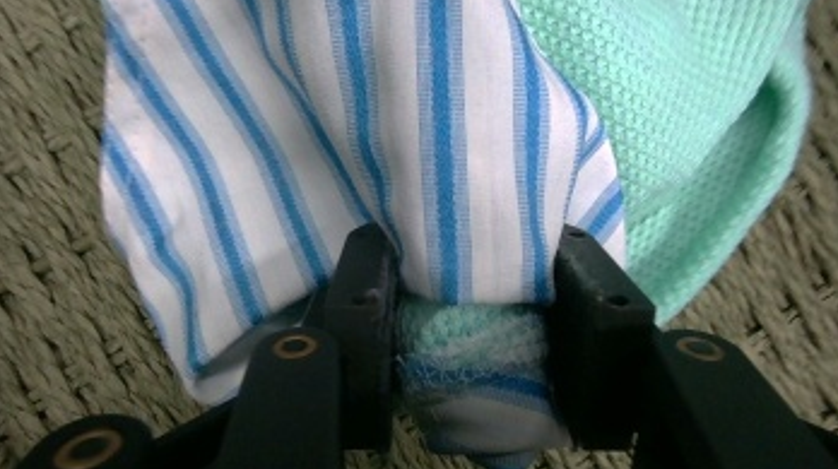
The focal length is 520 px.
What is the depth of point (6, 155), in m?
0.124
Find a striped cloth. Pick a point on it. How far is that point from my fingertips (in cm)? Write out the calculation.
Where the fingertips would meet: at (463, 265), depth: about 11.4 cm
Striped cloth: at (338, 97), depth: about 8.4 cm
Forward = object depth - fingertip depth = 8.4 - 11.4 = -3.0 cm
Right of the fingertips: about -2.2 cm
Down from the fingertips: about -2.9 cm
Total distance = sqrt(forward^2 + right^2 + down^2) = sqrt((-3.0)^2 + (-2.2)^2 + (-2.9)^2) = 4.7 cm
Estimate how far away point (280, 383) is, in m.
0.063
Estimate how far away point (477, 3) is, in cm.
7.6
